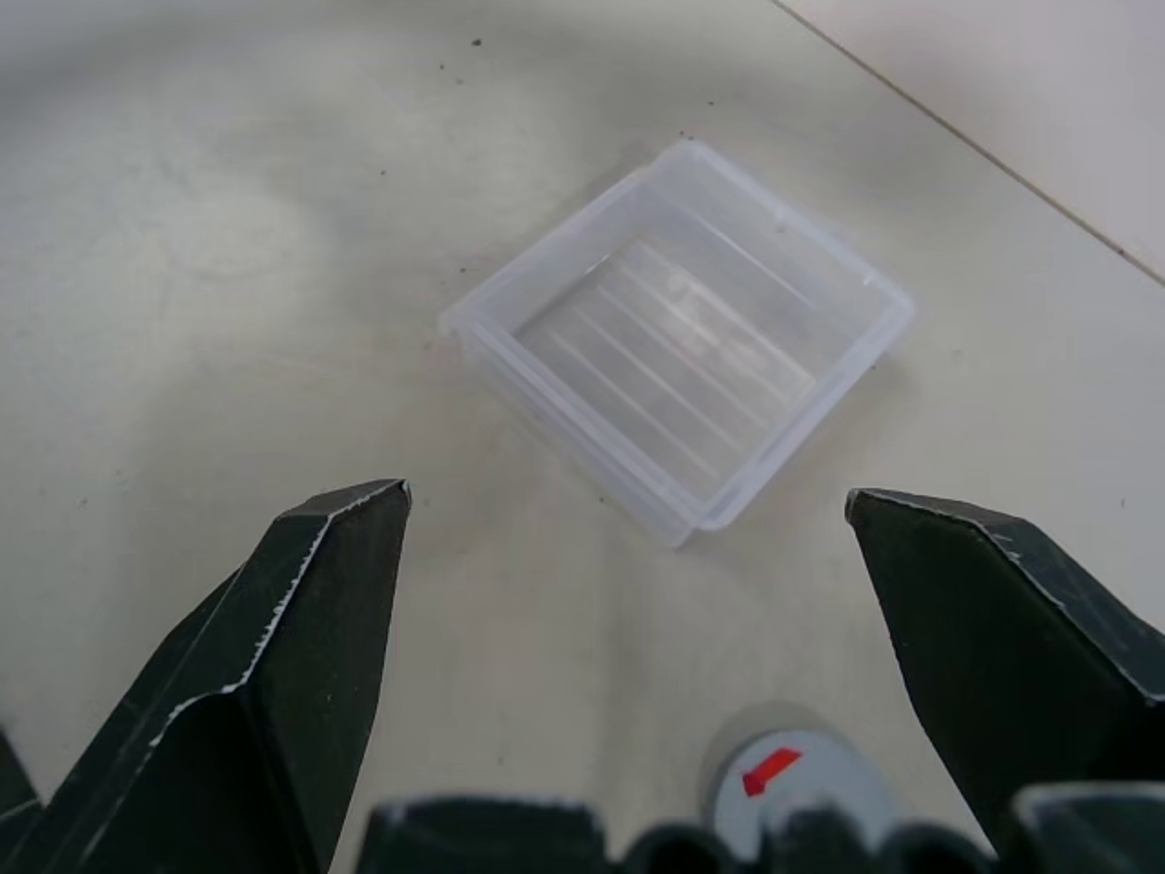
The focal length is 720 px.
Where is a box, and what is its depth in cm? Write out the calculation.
Position in the image: (685, 335)
Edge pixels: (565, 221), (805, 439)
Apparent size = √((805 − 565)² + (439 − 221)²) = 324 px
Physical size ≈ 11.1 cm
Distance from the camera = focal length × physical size ÷ apparent size = 720 × 11.1 ÷ 324 = 24.7 cm
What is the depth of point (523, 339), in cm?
23.7
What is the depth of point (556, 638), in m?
0.199
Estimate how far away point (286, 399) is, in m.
0.222
